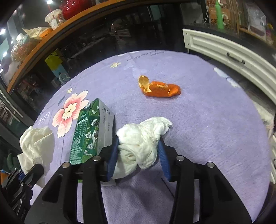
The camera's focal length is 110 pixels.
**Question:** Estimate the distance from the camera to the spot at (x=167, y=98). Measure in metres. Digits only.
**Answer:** 0.168

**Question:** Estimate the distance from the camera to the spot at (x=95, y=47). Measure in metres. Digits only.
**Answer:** 1.262

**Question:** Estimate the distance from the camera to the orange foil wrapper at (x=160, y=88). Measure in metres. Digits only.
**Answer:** 0.159

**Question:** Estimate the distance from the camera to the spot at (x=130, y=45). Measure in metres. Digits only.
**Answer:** 1.446

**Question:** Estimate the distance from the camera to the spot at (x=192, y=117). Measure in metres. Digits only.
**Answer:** 0.134

